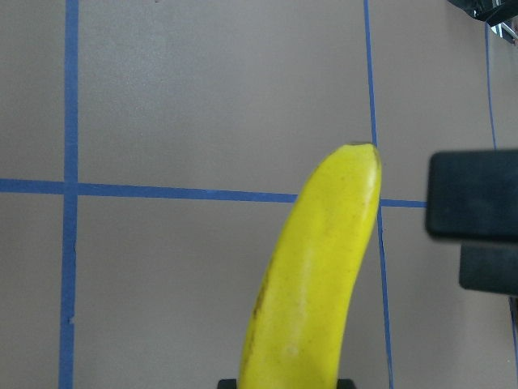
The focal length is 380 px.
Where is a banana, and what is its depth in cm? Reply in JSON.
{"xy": [294, 338], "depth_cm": 13.3}
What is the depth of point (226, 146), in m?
0.393
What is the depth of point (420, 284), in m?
0.571
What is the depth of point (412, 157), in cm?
59.5
